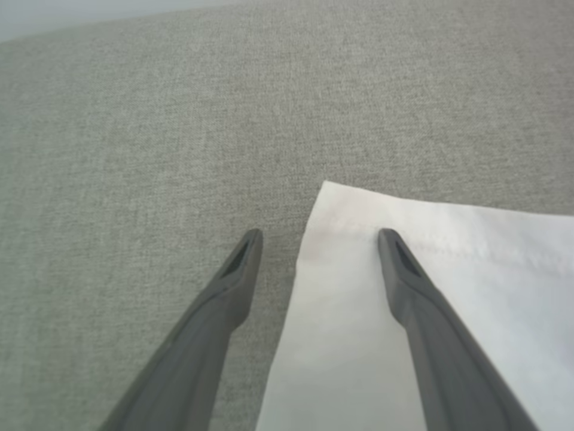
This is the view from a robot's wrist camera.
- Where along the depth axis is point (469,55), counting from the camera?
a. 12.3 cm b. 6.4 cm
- a
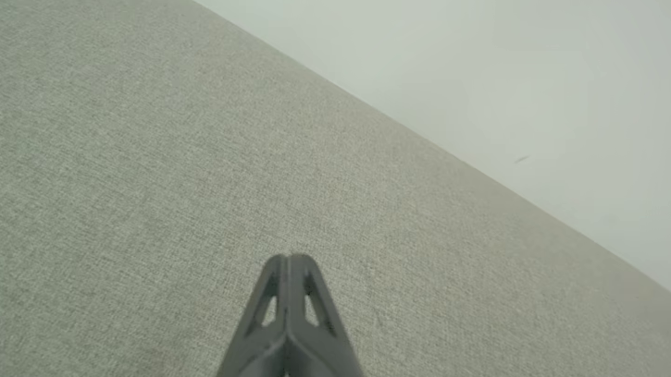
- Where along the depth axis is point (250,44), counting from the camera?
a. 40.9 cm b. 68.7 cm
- a
